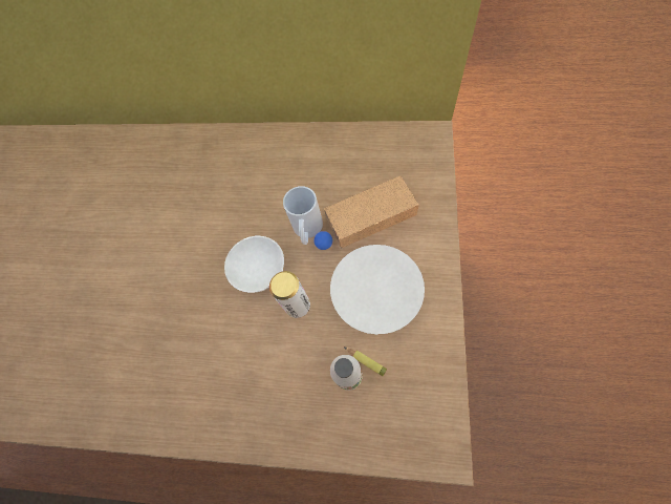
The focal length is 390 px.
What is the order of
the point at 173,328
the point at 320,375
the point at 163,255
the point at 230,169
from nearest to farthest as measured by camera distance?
the point at 320,375 < the point at 173,328 < the point at 163,255 < the point at 230,169

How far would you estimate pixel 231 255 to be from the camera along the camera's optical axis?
82.4 cm

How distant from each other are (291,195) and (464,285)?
0.87 meters

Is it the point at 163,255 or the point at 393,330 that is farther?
the point at 163,255

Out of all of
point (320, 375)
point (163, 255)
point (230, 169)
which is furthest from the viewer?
point (230, 169)

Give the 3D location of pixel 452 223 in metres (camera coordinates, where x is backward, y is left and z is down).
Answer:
(-0.839, -0.251, -0.062)

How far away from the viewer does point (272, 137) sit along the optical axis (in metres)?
0.98

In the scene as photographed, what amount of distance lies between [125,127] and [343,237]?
69.5 centimetres

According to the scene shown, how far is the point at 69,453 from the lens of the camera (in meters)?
1.33

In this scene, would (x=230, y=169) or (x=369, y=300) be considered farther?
(x=230, y=169)

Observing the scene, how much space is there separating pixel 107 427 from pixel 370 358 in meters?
0.51

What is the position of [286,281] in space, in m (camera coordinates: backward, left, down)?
(-0.678, 0.085, 0.052)

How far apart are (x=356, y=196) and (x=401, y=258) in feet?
0.53

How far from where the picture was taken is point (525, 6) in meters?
1.97

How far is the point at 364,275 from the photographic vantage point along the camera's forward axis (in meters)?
0.81

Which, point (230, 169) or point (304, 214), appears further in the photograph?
point (230, 169)

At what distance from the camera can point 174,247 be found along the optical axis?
88.1cm

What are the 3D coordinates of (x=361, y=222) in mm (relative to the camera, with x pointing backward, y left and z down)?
(-811, -53, -62)

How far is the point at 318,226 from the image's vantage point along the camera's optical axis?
837 mm

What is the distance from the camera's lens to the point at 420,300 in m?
0.76

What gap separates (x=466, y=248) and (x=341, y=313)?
0.88 meters

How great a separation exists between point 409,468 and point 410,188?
21.98 inches

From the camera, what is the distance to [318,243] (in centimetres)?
81.4
